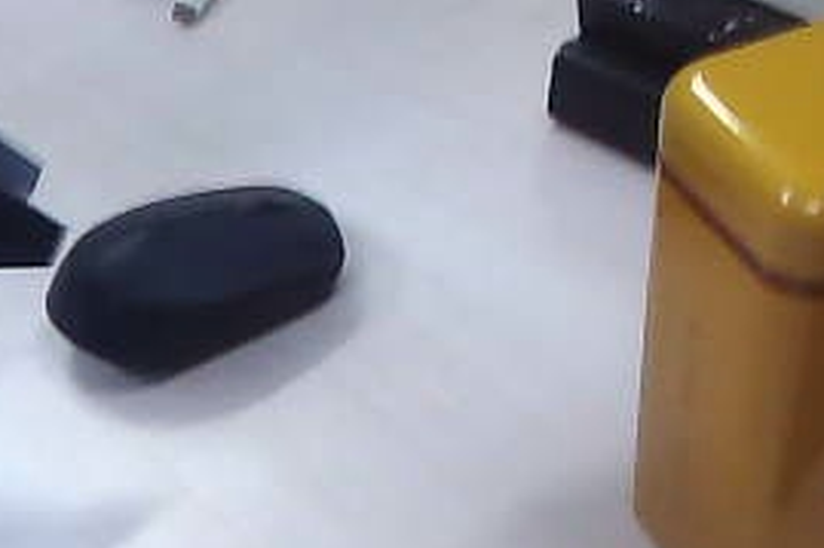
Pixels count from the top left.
Measure longest side of the mouse at 179,280. Round it.

9 centimetres

How broad is the mouse at 179,280? Round it.

5 centimetres

Depth estimate for the mouse at 179,280, please. Round it.

43 centimetres

